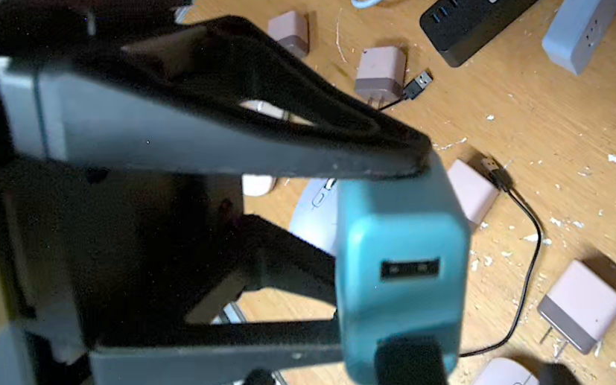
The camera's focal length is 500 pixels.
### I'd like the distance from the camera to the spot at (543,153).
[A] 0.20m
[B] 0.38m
B

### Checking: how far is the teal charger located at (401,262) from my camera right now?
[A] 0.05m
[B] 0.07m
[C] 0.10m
C

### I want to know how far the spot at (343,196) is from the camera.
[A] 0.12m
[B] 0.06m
A

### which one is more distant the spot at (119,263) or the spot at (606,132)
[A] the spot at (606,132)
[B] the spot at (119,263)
A

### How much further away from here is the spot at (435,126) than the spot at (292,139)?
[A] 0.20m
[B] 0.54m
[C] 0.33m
C

